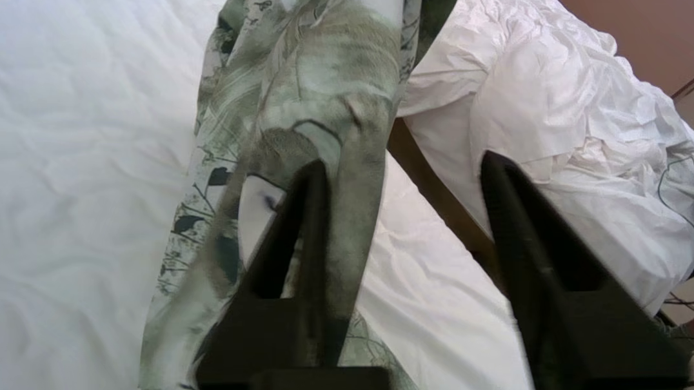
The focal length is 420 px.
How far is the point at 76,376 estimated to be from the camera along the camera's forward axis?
36.5cm

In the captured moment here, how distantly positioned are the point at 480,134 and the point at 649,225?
1.413 feet

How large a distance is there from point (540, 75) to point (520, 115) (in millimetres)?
144

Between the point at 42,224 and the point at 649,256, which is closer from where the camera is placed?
the point at 42,224

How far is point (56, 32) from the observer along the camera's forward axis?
60.6 centimetres

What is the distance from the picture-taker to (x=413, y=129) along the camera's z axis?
3.848 feet

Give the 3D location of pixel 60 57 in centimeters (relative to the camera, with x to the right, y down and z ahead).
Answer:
(-39.0, -18.7, 58.2)

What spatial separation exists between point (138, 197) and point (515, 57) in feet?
3.144

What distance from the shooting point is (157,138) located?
1.847 feet

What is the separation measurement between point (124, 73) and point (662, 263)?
1.099 meters

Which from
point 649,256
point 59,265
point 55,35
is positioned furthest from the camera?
point 649,256

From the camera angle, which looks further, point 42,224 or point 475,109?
point 475,109

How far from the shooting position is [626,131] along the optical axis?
1028mm

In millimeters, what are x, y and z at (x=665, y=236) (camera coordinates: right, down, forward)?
(721, 94, 906)

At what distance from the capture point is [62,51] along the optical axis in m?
0.590

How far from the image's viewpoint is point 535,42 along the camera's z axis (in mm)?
1102

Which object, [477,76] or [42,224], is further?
[477,76]

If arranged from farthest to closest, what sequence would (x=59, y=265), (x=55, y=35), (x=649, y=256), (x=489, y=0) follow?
1. (x=489, y=0)
2. (x=649, y=256)
3. (x=55, y=35)
4. (x=59, y=265)

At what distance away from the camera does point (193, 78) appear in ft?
2.195

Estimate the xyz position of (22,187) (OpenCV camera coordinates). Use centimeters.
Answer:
(-33.9, -0.7, 45.0)

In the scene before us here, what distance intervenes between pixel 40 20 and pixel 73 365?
50.1 cm

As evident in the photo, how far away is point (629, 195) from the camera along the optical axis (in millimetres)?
927

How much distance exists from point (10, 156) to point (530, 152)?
940 mm
